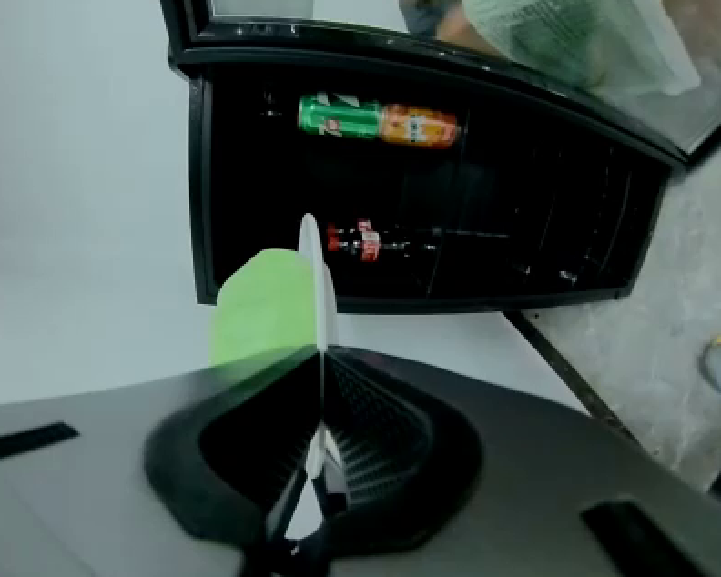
the spot at pixel [372, 99] distance from viewpoint:
30 centimeters
straight-line distance the spot at pixel [372, 99] to the spot at pixel [541, 48]:
35 centimeters
the spot at pixel [135, 184] distance to camera:
62 centimeters
